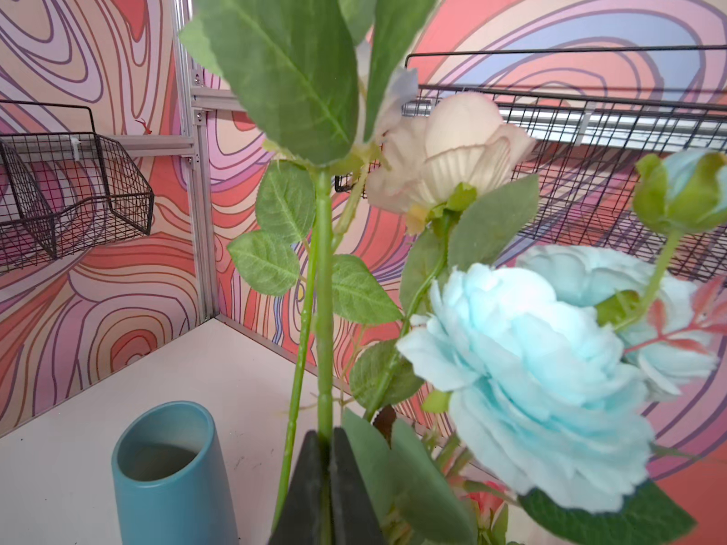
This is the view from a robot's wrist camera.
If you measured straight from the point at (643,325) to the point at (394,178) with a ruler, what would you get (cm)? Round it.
12

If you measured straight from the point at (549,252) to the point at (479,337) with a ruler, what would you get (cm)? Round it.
9

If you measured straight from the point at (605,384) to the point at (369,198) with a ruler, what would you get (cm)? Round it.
13

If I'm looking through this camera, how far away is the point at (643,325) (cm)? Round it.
13

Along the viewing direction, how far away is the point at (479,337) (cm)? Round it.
10

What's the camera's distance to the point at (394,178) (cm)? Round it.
18

